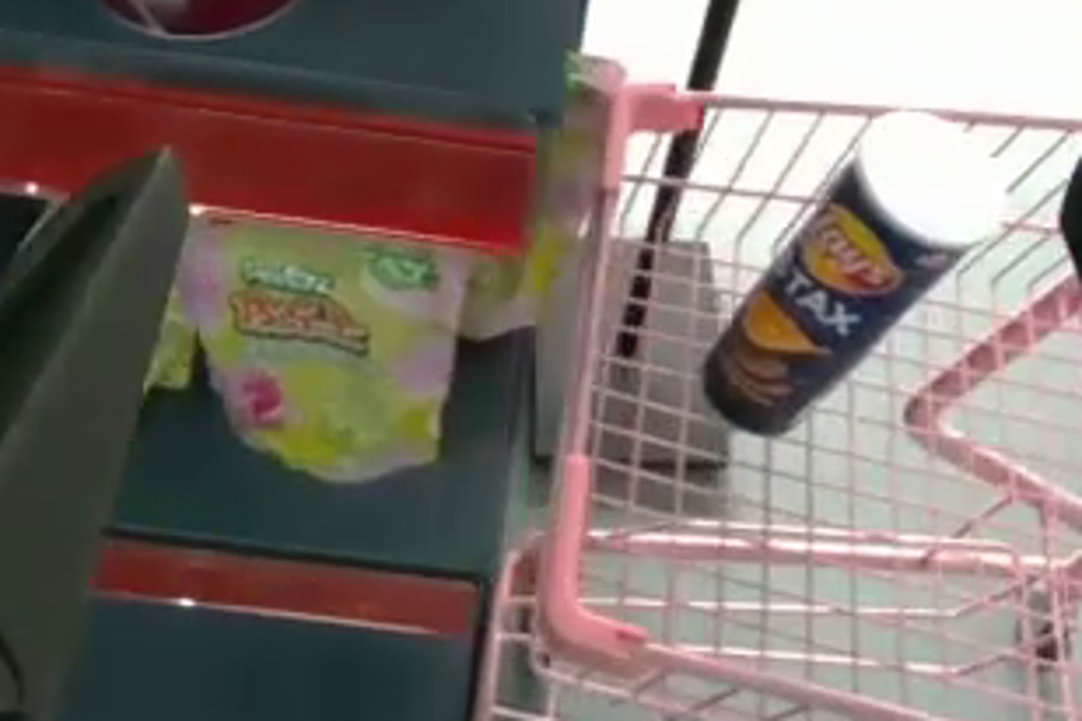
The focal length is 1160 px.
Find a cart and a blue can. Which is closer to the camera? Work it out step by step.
Cart: pixel (898, 610), depth ≈ 115.7 cm
Blue can: pixel (905, 211), depth ≈ 47.9 cm
Comparison: 47.9 < 115.7
Closer to the camera: blue can
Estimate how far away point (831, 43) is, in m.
1.749
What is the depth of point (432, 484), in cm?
69.2
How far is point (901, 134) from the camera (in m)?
0.496
